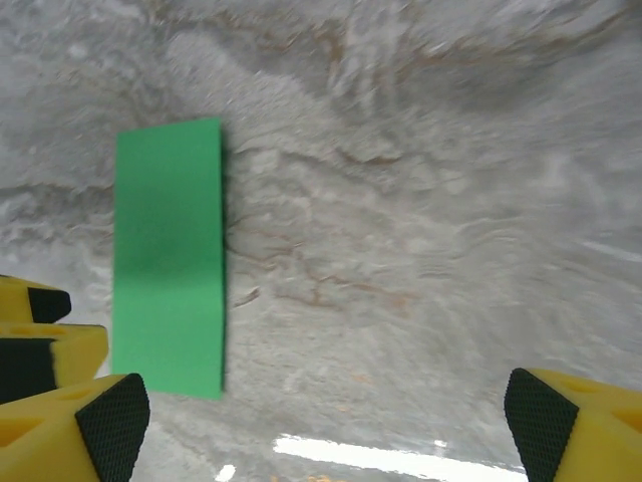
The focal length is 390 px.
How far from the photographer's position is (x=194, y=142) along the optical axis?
0.288 meters

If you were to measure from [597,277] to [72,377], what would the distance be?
23.7 centimetres

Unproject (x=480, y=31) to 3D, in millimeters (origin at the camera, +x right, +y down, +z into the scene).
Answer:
(84, -111, 205)

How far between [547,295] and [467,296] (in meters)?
0.035

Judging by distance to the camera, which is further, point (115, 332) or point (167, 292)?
point (115, 332)

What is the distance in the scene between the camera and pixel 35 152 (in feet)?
1.337

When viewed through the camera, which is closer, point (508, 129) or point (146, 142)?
point (508, 129)

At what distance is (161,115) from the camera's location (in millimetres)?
318

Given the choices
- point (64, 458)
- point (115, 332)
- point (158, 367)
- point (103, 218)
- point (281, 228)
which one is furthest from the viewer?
point (103, 218)

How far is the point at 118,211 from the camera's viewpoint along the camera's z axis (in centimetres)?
32.1

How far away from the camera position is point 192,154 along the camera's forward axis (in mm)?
289

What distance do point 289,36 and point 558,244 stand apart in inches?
8.24

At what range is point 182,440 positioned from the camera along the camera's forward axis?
0.280m

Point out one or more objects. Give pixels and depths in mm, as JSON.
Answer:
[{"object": "sheet", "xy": [169, 256], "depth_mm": 296}]

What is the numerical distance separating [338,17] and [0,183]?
426 millimetres

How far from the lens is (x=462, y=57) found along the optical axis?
20.8cm

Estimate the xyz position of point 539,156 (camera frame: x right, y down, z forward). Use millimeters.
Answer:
(104, -41, 187)

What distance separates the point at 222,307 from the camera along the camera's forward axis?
0.271 meters
